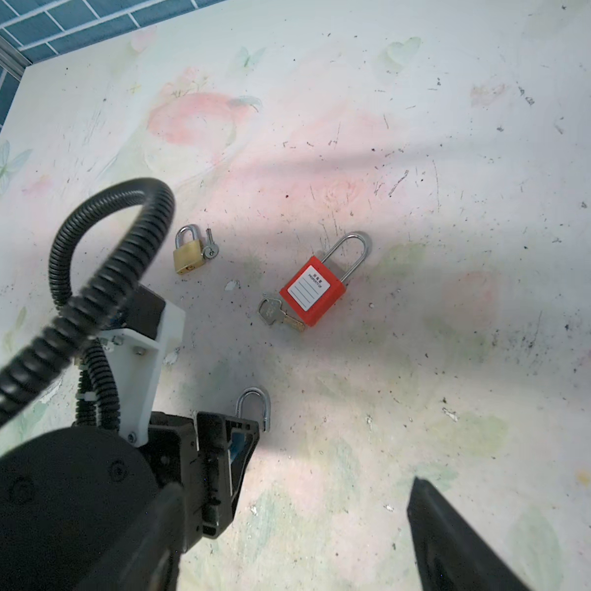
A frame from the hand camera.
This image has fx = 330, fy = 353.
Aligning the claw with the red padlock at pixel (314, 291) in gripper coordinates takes 0.9 inches to the right and 1.2 inches down.
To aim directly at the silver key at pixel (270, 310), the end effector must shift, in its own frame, down.
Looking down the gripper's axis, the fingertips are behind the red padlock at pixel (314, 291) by 8.0 inches.
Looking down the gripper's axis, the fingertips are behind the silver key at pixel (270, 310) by 8.9 inches.
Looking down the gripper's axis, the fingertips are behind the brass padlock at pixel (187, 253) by 11.5 inches.
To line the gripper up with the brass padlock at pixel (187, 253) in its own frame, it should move 4.4 inches to the left and 1.0 inches down.
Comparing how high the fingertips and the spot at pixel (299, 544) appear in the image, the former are higher.
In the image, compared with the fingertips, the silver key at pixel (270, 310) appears higher.
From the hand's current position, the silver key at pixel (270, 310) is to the left.
